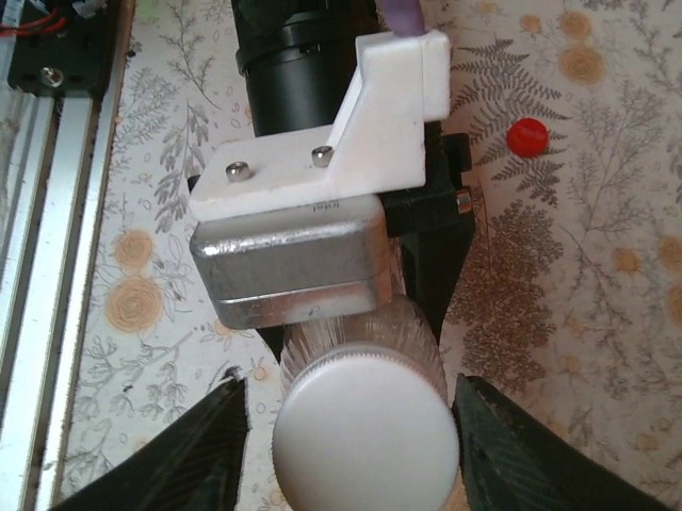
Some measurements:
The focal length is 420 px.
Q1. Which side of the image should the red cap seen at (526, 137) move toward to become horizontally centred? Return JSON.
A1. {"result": "left"}

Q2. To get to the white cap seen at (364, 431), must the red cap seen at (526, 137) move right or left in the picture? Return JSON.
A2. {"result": "left"}

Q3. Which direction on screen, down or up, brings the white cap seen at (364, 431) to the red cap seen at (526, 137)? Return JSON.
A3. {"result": "up"}

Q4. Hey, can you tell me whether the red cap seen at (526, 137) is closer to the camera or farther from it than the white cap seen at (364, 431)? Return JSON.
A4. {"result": "farther"}

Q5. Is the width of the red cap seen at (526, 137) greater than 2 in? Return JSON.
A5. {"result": false}

